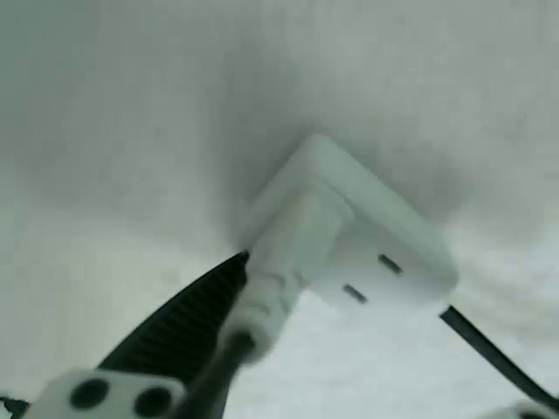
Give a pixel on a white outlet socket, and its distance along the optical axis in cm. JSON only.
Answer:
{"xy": [376, 230], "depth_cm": 9.8}

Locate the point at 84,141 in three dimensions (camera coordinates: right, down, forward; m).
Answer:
(-0.055, -0.018, 0.107)

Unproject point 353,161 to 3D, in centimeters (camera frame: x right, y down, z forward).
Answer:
(1.7, -1.3, 10.3)

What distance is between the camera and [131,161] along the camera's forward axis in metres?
0.109

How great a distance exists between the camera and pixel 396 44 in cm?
9.1

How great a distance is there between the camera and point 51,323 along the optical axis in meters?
0.141

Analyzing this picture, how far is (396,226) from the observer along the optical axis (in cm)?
9.9

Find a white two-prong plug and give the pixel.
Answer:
(284, 248)

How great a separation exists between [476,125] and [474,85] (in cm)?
1.0

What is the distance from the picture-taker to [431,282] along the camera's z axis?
0.103 meters

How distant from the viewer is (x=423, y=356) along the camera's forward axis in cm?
13.9

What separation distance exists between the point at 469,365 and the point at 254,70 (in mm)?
122

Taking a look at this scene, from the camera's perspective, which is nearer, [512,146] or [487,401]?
[512,146]

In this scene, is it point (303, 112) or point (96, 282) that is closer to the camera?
point (303, 112)

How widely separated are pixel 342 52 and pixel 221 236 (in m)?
0.062

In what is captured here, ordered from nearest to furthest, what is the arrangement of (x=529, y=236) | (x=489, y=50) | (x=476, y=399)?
(x=489, y=50)
(x=529, y=236)
(x=476, y=399)

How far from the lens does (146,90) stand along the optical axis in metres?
0.099

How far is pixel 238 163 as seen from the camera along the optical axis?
107 mm

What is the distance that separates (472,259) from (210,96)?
0.088 meters
